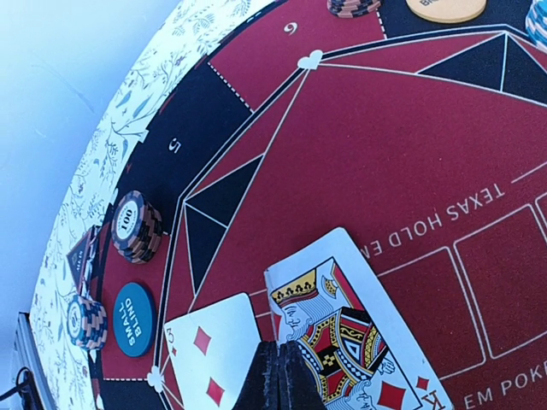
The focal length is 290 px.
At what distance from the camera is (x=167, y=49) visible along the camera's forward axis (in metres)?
0.277

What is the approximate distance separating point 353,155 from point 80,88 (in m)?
0.402

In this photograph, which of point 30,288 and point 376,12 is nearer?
point 376,12

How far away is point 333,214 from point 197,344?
92 millimetres

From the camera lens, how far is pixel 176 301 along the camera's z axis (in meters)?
0.149

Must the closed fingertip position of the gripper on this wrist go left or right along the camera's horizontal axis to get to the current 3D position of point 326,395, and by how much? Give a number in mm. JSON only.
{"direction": "right", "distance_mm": 18}

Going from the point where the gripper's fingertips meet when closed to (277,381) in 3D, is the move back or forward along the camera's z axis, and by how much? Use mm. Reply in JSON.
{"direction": "back", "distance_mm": 23}

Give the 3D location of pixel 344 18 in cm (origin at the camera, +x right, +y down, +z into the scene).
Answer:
(4.3, -11.5, 15.2)

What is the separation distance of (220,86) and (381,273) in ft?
0.523

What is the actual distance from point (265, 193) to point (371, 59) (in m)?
0.089

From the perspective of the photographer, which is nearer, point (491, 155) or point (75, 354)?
point (491, 155)

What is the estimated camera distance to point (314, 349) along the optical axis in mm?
101

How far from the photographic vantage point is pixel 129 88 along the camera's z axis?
297 millimetres

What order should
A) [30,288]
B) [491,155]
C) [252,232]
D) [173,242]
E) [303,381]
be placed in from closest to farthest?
[303,381]
[491,155]
[252,232]
[173,242]
[30,288]

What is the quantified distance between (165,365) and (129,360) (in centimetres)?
3.9

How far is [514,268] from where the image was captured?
0.075 metres

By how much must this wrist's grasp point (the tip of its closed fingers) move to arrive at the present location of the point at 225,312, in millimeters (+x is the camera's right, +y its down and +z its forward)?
(-25, -1, 36)

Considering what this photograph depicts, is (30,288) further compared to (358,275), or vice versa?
(30,288)

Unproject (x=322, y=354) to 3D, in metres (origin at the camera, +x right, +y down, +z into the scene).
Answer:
(0.018, 0.057, 0.099)

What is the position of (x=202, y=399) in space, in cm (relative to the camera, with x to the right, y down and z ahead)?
(-3.5, 9.7, 11.8)

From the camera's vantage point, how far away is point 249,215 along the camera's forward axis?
14.1 cm

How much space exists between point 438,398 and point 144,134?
259 millimetres

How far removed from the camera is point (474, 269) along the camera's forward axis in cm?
8.3

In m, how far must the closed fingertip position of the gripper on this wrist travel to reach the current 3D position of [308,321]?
0.019

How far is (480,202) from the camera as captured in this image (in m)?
0.089

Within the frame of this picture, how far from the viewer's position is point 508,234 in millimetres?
80

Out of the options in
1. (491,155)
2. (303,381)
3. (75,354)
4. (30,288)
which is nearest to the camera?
(303,381)
